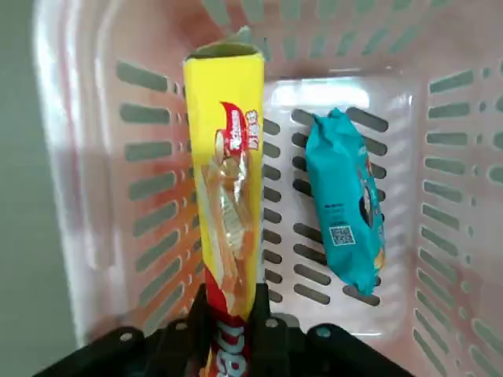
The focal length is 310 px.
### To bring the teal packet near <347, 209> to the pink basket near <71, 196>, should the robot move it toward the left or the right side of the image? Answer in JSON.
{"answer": "left"}

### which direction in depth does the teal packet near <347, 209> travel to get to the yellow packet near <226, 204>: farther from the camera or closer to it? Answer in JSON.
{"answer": "closer"}

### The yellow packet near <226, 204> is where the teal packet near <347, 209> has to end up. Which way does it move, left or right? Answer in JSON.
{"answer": "left"}

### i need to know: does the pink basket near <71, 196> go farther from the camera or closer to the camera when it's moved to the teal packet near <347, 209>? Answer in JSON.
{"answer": "farther"}

